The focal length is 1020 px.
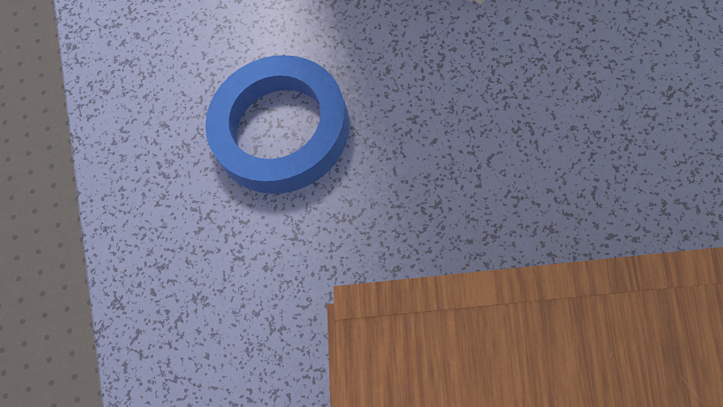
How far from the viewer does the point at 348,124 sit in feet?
2.72

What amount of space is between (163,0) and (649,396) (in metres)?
0.62

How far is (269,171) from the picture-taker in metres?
0.80

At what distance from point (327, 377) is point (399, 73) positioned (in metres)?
0.26

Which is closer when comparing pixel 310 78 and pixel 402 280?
pixel 402 280

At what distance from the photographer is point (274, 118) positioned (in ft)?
2.78

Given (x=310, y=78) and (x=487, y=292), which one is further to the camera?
(x=310, y=78)

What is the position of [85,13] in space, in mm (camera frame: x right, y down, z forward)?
(-251, -173, 925)

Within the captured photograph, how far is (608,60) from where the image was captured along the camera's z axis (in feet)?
2.68

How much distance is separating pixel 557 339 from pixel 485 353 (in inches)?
1.28

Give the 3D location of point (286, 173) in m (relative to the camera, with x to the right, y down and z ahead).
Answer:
(-0.058, -0.024, 0.797)

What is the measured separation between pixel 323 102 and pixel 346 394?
1.296 feet

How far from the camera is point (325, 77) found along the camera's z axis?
826 mm

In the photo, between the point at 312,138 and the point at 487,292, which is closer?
the point at 487,292

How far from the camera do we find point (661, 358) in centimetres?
44.3

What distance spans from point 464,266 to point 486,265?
0.02 metres

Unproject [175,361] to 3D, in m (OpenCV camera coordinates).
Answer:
(-0.142, 0.120, 0.775)

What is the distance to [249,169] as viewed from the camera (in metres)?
0.80

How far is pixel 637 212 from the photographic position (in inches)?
29.96

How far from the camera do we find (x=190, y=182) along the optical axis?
83.6cm

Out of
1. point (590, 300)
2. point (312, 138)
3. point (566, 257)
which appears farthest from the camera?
point (312, 138)

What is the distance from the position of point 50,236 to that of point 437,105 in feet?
3.81

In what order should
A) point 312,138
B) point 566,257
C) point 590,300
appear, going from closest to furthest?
point 590,300
point 566,257
point 312,138
